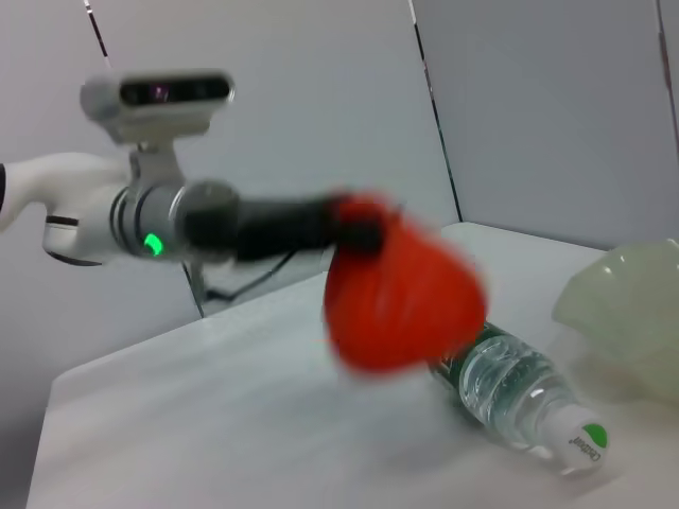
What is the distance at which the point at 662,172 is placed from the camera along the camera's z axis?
0.585 meters

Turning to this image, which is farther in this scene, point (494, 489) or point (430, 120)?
point (430, 120)

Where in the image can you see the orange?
(399, 288)

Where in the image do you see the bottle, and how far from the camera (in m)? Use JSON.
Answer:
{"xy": [518, 397], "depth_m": 0.388}

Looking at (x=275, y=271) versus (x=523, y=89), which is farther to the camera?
(x=275, y=271)

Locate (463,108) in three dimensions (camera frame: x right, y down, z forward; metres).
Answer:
(0.152, -0.193, 0.845)

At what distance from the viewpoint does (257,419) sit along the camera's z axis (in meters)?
0.541

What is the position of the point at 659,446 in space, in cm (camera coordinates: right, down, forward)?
(18.3, 11.2, 37.9)

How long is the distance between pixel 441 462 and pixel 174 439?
24.5 cm

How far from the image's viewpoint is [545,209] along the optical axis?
763 millimetres

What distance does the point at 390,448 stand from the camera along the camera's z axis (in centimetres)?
45.0

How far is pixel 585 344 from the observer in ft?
1.689

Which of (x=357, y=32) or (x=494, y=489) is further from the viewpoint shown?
(x=357, y=32)

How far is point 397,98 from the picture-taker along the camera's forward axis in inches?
34.84

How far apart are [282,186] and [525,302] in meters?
0.378

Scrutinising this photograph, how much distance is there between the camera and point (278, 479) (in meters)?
0.450

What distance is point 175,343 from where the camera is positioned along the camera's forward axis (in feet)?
2.558

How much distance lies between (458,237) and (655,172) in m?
0.318

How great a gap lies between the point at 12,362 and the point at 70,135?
283 mm
